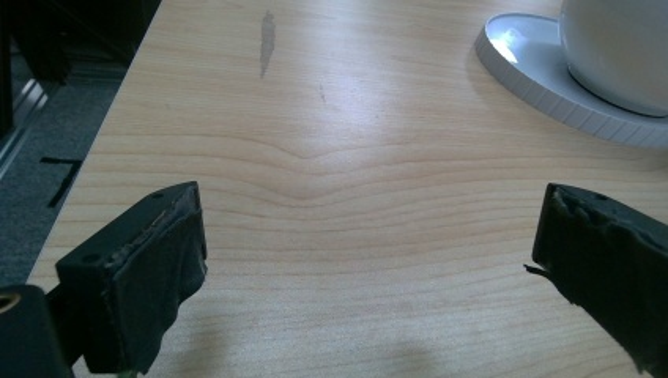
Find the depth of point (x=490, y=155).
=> The depth of point (x=490, y=155) is 19.0 centimeters.
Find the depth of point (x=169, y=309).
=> The depth of point (x=169, y=309) is 7.2 centimeters.
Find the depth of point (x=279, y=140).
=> The depth of point (x=279, y=140) is 16.7 centimeters.
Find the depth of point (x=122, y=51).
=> The depth of point (x=122, y=51) is 120.3 centimeters.
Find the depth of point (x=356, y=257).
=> The depth of point (x=356, y=257) is 13.2 centimeters.
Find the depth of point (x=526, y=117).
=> The depth of point (x=526, y=117) is 22.5 centimeters.
